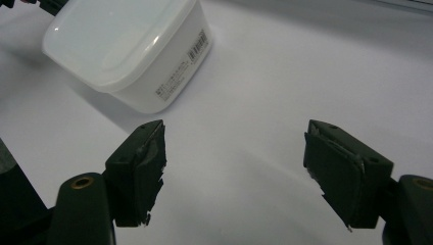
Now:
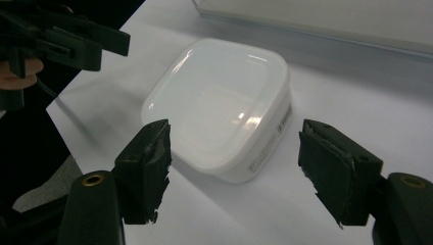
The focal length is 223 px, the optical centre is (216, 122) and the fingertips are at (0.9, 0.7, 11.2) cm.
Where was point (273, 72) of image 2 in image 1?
out of view
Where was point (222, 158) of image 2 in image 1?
[115, 76]
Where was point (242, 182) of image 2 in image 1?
[154, 112]
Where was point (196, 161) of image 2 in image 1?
[89, 78]
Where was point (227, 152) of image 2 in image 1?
[123, 69]
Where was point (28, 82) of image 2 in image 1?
out of view
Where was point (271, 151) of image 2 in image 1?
[184, 80]
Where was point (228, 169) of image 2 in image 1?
[123, 88]
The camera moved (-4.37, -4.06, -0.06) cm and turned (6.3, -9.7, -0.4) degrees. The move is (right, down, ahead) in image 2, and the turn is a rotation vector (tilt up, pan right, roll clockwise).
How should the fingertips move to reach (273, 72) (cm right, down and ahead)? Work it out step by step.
In image 1: out of view, so can't triangulate
Depth by eye ~ 17.2 cm
Right of the camera = (x - centre x) * depth / focal length = (273 - 216) * 17.2 / 223 = 4.4 cm
Down from the camera = (y - centre y) * depth / focal length = (72 - 122) * 17.2 / 223 = -3.9 cm
From the fingertips = (right, down, depth) - fingertips = (4.4, -3.9, 17.2) - (0.9, 0.7, 11.2) = (3.5, -4.6, 6.0) cm
Would the fingertips close on that exact spot? no
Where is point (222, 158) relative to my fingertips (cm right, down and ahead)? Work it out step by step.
In image 1: (115, 76)
Lens distortion: small
With the camera's turn undone = (115, 76) rotated by (-6.3, 9.7, 0.4) degrees = (159, 103)
Disparity in x = 159 - 222 = -63 px
Pixels from centre = 159 - 216 = -57 px
Depth = (focal length * move right - pixels from centre * move ahead) / disparity = (223 * (-4.37) - (-57) * (-0.06)) / (-63) = (-974.51 - 3.42) / (-63) = -977.93 / (-63) = 15.5 cm
Right of the camera = (x - centre x) * depth / focal length = (222 - 216) * 15.5 / 223 = 0.4 cm
Down from the camera = (y - centre y) * depth / focal length = (158 - 122) * 15.5 / 223 = 2.5 cm
From the fingertips = (right, down, depth) - fingertips = (0.4, 2.5, 15.5) - (0.9, 0.7, 11.2) = (-0.5, 1.8, 4.3) cm
Would the fingertips close on that exact spot? no
